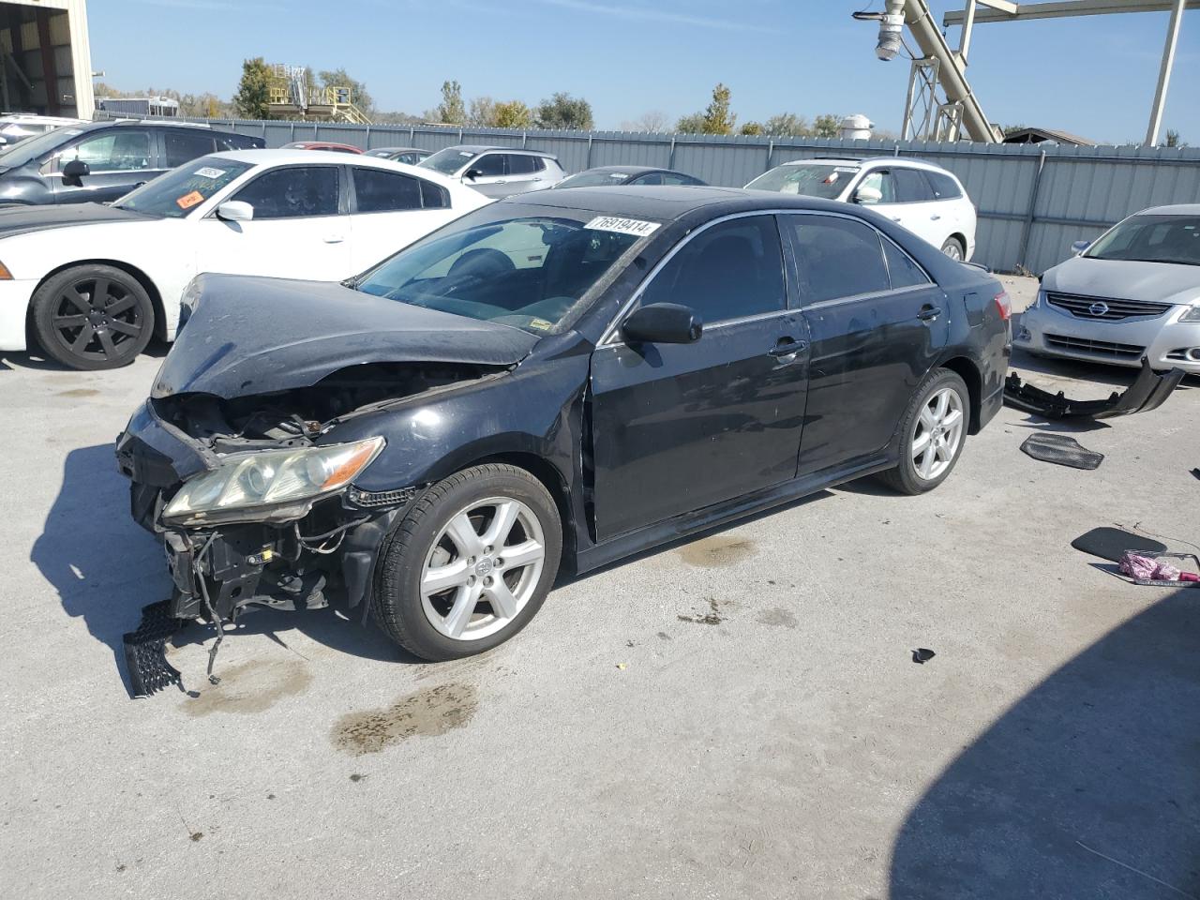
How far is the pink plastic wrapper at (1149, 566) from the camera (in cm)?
463.3
